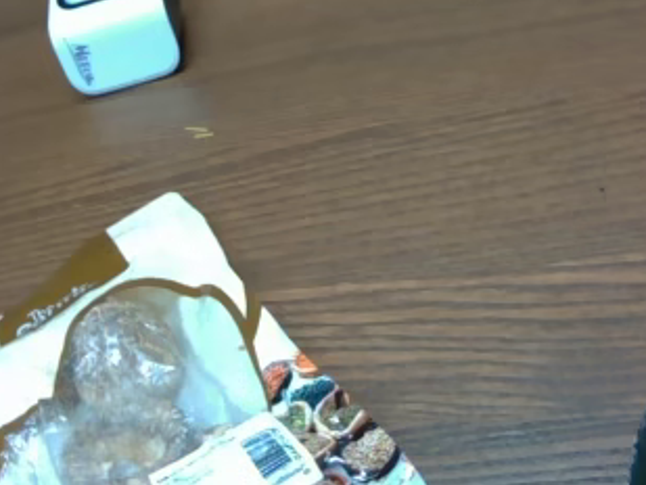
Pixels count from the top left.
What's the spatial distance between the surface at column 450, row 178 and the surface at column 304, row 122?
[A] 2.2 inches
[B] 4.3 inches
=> B
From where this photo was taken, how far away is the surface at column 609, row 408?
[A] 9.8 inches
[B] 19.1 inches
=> A
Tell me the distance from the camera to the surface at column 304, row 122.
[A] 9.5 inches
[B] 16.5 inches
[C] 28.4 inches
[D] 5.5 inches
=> B
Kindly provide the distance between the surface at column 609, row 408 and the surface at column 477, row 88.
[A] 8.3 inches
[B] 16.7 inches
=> A
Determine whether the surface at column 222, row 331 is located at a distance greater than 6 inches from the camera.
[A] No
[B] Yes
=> B
